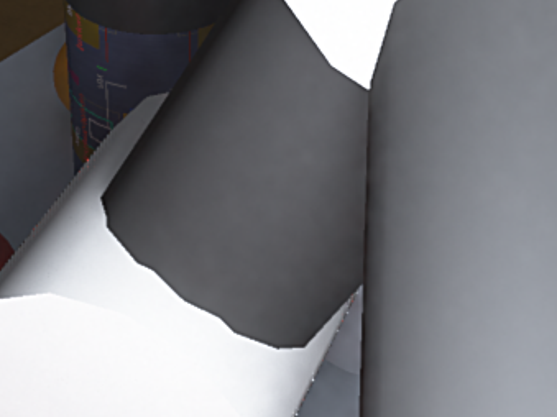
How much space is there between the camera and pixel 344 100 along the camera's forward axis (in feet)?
1.26

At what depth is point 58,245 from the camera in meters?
0.46

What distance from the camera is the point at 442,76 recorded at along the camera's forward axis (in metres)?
0.33

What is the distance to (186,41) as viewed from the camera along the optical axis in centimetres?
70.1
